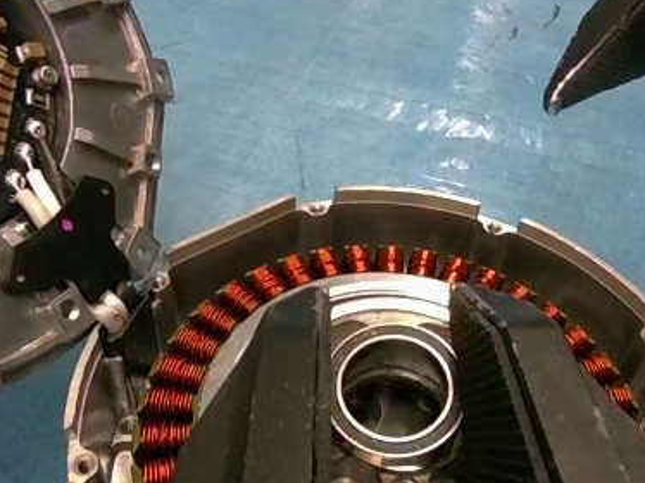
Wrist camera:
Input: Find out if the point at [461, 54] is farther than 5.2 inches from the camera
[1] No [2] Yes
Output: 2
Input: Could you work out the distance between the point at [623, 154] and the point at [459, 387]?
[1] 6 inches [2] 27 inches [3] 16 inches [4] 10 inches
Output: 1
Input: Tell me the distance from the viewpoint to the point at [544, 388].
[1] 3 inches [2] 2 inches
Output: 1
